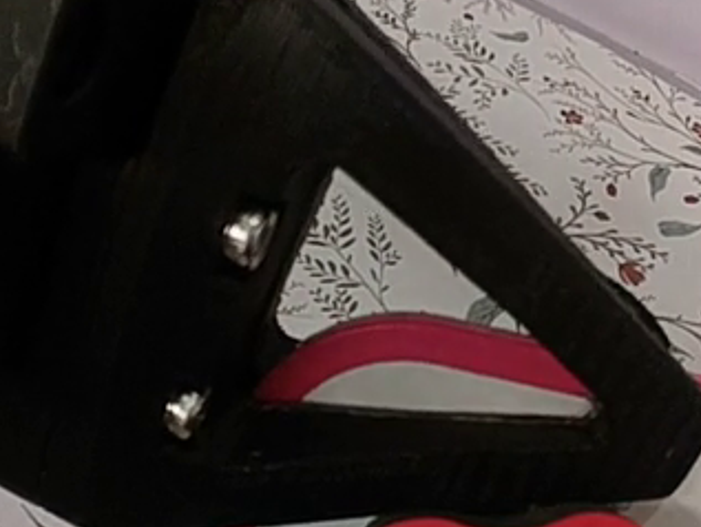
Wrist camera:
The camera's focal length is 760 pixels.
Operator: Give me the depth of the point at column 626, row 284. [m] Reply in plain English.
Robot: In camera coordinates, the point at column 626, row 284 has a depth of 0.389m.
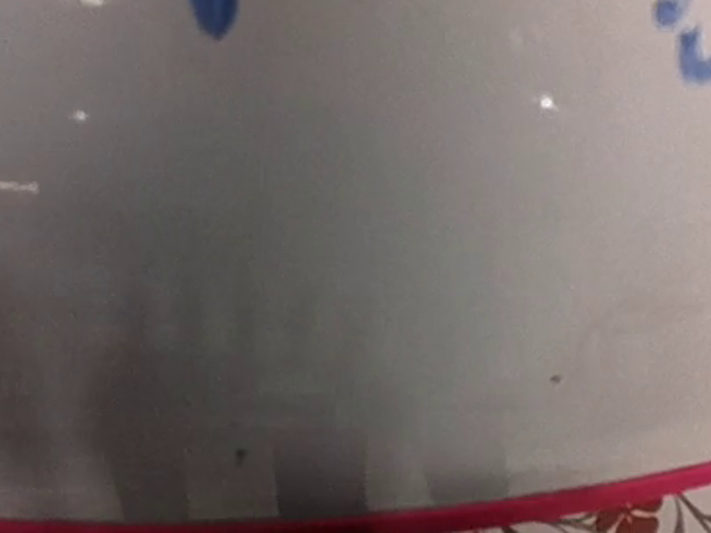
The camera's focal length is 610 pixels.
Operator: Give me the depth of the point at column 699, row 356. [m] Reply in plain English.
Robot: In camera coordinates, the point at column 699, row 356 has a depth of 0.066m.
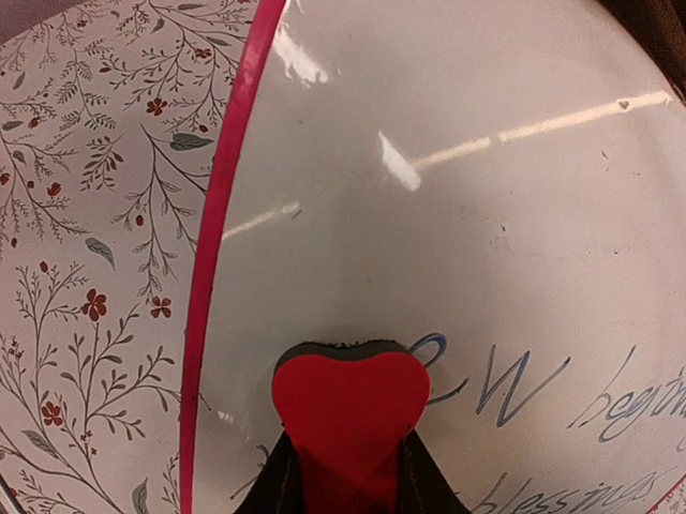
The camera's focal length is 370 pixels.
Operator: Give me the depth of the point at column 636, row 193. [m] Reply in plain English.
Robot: In camera coordinates, the point at column 636, row 193 has a depth of 0.084m.
